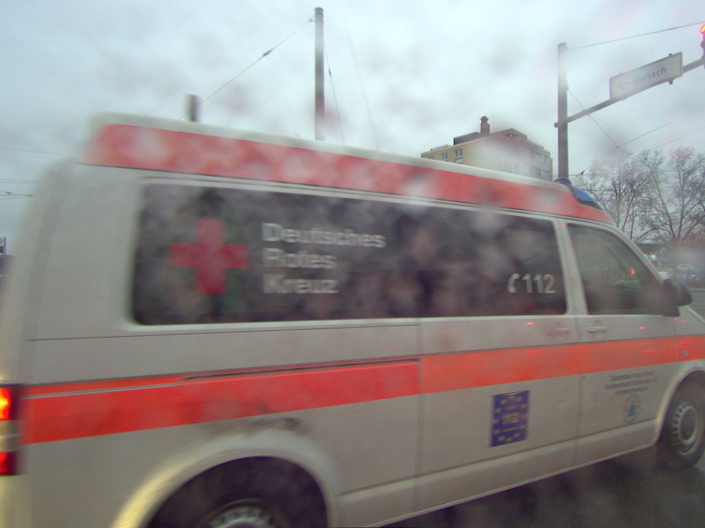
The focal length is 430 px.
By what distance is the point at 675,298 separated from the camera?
3.03 meters

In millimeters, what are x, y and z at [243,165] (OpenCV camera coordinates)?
(-464, -404, 1881)

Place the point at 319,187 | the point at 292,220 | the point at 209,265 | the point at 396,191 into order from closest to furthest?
1. the point at 209,265
2. the point at 292,220
3. the point at 319,187
4. the point at 396,191

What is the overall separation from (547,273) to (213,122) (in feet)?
6.57

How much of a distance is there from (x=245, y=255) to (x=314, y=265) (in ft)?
1.03

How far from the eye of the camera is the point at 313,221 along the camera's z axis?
193 centimetres

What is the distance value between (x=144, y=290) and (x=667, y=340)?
344cm

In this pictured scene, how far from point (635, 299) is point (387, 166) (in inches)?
81.8

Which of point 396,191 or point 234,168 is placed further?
point 396,191

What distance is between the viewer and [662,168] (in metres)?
9.83

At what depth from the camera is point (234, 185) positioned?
1762 millimetres

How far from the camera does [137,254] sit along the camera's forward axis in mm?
1707

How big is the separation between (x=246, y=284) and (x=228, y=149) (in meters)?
0.55

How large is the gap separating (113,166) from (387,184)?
1.21 metres

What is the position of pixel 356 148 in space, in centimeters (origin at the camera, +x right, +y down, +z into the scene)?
(2, -56, 219)

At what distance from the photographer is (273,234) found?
1.74m

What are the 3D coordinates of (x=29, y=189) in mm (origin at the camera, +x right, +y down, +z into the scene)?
(-1162, -258, 1638)

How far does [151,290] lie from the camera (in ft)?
5.63

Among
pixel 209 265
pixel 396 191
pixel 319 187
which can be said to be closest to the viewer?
pixel 209 265

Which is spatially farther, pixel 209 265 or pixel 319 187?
pixel 319 187

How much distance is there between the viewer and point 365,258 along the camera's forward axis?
2.12 m

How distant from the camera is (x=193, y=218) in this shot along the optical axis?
1.71 m

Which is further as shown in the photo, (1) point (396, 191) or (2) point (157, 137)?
(1) point (396, 191)
